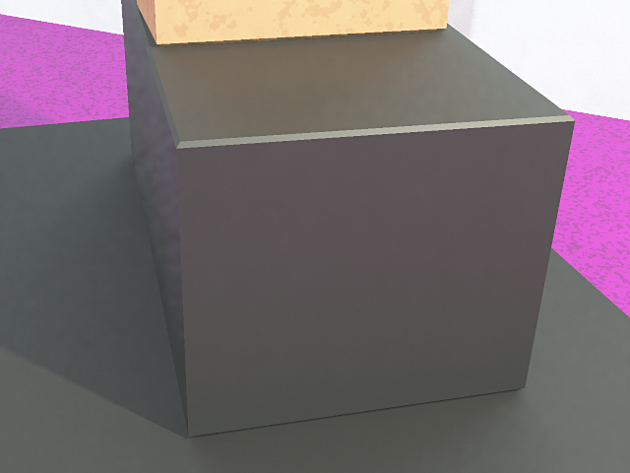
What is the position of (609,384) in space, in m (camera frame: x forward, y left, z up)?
(0.192, -0.063, -0.031)

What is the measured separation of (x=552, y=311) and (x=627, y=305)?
0.06 metres

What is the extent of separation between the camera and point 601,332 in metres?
0.21

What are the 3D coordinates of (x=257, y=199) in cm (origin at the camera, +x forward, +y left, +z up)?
(15.1, 1.0, 0.6)

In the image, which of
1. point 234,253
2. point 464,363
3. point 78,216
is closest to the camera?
point 234,253

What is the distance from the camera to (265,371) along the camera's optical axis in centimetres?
16.9

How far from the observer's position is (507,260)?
6.72 inches

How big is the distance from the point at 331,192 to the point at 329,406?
0.154 ft

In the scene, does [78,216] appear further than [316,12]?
Yes

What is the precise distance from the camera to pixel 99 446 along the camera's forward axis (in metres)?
0.17

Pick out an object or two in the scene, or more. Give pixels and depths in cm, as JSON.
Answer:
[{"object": "box", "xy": [342, 219], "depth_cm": 15.7}]

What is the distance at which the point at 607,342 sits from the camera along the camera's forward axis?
0.20 metres

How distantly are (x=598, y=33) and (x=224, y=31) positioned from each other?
24.7cm

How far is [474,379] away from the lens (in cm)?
18.4

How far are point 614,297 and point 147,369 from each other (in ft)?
0.49

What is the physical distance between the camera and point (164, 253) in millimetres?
187

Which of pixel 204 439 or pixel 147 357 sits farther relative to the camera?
pixel 147 357

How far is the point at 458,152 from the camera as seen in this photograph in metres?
0.16
